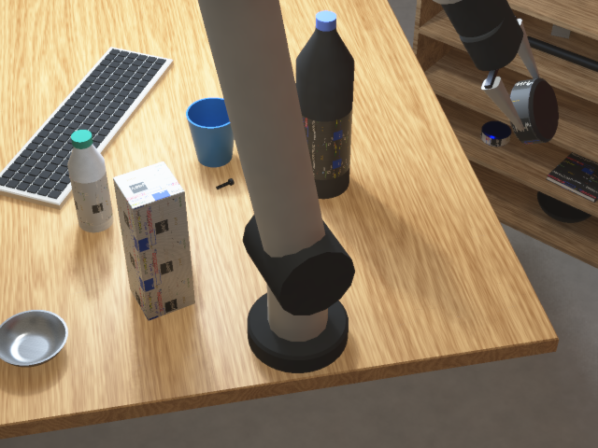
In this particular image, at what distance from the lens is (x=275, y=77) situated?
111.0cm

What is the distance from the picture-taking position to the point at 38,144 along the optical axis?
5.797 feet

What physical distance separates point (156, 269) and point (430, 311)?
1.296 feet

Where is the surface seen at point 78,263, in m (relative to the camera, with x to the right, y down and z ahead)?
(-0.331, 0.060, 1.578)

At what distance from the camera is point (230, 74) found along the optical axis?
1.104 m

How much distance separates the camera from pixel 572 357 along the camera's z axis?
2.662m

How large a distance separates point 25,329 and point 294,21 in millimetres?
903

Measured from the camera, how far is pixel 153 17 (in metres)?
2.092

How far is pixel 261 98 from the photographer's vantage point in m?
1.120

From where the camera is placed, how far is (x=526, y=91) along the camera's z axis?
53.41 inches

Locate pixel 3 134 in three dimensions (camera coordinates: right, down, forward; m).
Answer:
(-0.510, -0.154, 1.810)

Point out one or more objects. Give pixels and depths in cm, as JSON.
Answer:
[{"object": "bottle", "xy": [90, 184], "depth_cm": 156.3}, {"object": "keyboard", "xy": [82, 109], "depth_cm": 183.5}]

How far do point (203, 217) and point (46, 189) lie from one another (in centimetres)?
25.8

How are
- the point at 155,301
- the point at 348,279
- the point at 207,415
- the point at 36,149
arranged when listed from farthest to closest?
the point at 207,415 > the point at 36,149 > the point at 155,301 > the point at 348,279

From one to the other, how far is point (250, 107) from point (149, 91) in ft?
2.620

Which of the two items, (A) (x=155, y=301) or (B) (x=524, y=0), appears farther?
(B) (x=524, y=0)

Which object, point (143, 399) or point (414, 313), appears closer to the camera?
point (143, 399)

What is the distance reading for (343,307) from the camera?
1.468m
